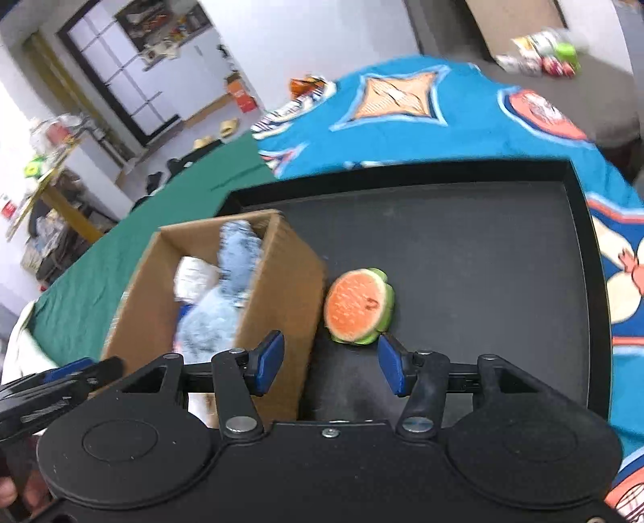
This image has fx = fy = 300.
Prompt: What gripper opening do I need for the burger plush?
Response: ~5.4 cm

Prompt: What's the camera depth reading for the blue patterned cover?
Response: ~39.7 cm

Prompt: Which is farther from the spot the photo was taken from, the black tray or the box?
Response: The black tray

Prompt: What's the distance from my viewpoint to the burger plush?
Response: ~22.2 cm

